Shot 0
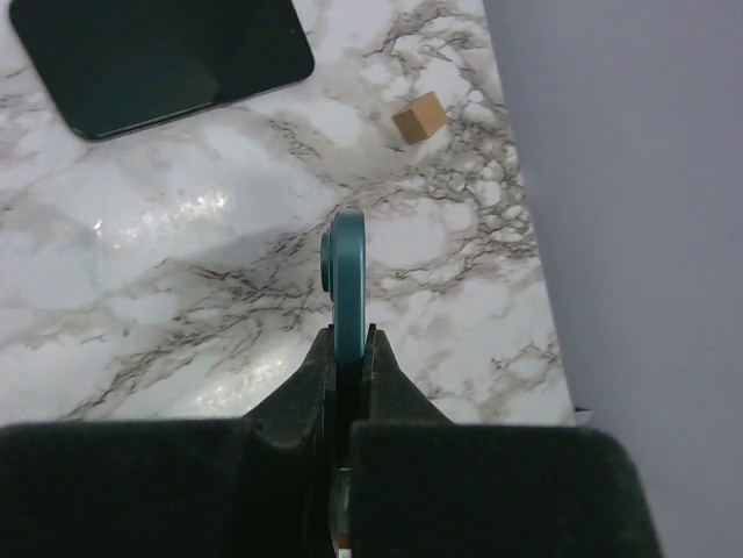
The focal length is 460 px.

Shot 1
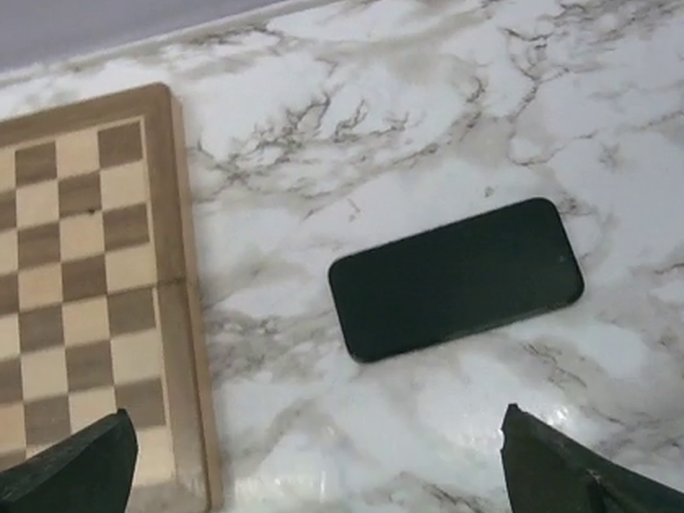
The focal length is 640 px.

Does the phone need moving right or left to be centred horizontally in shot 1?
Left.
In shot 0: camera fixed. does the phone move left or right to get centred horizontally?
Right.
